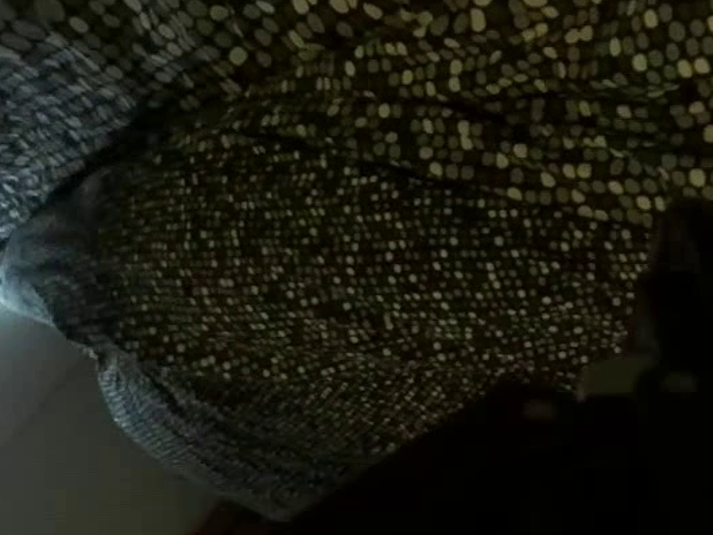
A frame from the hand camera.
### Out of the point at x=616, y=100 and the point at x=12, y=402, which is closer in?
point at x=616, y=100

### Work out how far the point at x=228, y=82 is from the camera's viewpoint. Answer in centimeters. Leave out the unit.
67.3

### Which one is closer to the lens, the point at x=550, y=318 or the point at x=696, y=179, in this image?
point at x=696, y=179

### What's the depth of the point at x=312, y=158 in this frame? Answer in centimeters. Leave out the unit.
57.8

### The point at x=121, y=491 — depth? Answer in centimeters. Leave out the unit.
177.2

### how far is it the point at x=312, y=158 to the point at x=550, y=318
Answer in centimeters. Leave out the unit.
16.6

